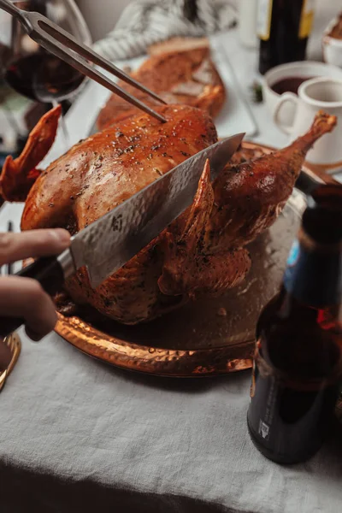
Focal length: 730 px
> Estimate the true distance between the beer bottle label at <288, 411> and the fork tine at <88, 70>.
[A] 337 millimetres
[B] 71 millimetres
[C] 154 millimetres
[A] 337 millimetres
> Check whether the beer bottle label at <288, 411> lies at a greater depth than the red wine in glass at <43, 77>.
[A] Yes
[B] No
[B] No
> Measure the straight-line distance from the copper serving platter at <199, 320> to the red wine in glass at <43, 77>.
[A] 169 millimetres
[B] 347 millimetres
[B] 347 millimetres
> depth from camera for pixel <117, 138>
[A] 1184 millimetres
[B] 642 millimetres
[B] 642 millimetres
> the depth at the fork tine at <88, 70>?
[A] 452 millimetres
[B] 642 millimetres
[B] 642 millimetres
